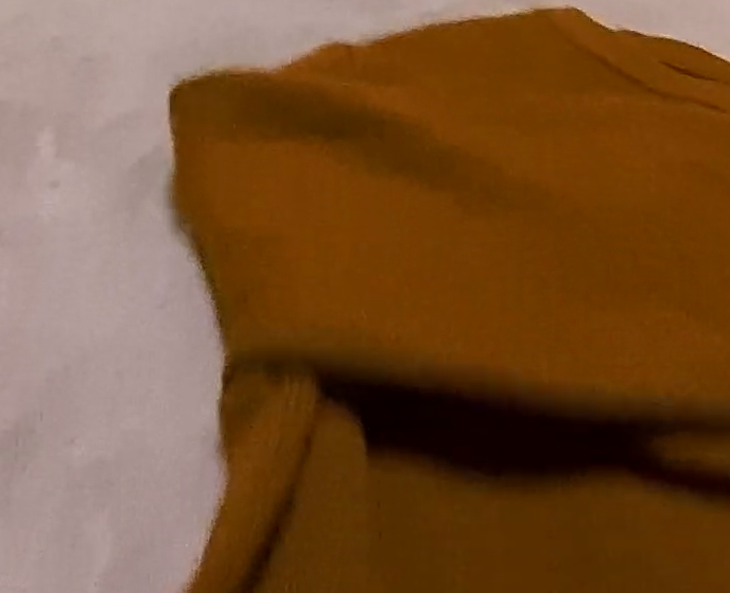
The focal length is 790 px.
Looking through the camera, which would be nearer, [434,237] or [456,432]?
[456,432]

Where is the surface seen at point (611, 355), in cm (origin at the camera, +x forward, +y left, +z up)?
(17.8, -5.7, -1.2)

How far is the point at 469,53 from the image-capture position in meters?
0.301

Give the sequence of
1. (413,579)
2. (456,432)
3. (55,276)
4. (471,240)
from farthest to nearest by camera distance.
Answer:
(55,276) > (471,240) > (456,432) > (413,579)

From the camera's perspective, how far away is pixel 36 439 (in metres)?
0.195

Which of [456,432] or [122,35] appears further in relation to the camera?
[122,35]

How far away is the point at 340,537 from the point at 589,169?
142 millimetres

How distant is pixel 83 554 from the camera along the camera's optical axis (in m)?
0.171

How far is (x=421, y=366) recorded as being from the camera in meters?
0.166

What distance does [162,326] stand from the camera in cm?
22.4

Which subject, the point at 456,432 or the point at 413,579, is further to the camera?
the point at 456,432

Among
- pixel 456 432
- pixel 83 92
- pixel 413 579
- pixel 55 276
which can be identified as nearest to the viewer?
pixel 413 579

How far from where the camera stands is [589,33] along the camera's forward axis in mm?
316

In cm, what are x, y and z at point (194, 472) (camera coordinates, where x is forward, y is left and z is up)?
(18.7, 4.1, -4.3)

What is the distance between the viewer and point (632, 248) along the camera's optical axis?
8.19 inches

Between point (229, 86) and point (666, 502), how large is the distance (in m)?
0.185

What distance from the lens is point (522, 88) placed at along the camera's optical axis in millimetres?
283

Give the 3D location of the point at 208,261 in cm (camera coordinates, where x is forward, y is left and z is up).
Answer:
(21.4, 4.2, 1.0)

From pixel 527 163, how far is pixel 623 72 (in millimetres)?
97

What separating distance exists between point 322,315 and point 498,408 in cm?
4.6

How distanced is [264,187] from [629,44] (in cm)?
17.9

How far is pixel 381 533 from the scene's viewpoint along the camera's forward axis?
156mm
